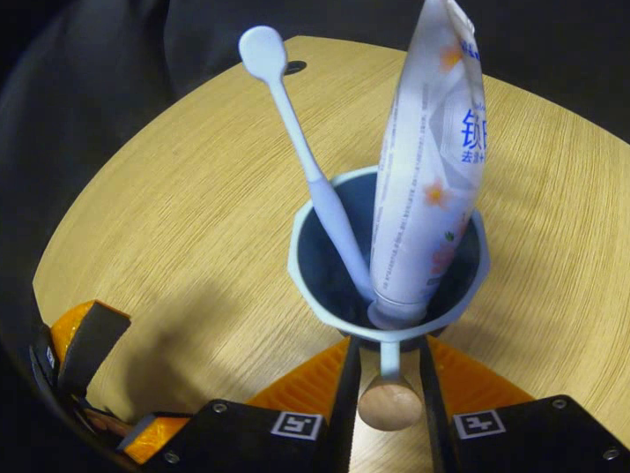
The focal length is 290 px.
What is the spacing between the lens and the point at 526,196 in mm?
240

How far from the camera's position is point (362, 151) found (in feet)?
1.04

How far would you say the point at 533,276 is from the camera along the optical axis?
7.96 inches

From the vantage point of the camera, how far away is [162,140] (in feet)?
1.43

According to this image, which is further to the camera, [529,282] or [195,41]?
[195,41]

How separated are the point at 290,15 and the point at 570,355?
2.163 ft

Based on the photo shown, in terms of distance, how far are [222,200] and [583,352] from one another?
42.7 cm

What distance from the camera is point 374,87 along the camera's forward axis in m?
0.38

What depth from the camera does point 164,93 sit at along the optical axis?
0.50 m

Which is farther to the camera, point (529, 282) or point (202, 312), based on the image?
point (202, 312)

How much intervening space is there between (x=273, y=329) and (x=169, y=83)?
593mm

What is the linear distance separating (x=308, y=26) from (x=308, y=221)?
0.47 metres

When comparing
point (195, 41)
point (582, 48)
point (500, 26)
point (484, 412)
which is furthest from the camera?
point (195, 41)

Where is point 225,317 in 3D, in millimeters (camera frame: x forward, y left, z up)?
(253, 89, -86)

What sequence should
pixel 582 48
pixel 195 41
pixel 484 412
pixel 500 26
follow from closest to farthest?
1. pixel 484 412
2. pixel 582 48
3. pixel 500 26
4. pixel 195 41

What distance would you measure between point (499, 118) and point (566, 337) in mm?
322

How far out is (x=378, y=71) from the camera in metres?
0.40

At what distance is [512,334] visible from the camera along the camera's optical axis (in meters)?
0.18

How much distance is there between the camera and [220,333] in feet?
0.81

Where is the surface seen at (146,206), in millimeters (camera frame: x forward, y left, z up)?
(358, 250, 42)

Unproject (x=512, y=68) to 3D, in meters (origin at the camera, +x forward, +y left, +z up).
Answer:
(0.262, -0.264, 0.277)

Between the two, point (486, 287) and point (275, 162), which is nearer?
point (486, 287)

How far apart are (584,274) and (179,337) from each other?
0.42m
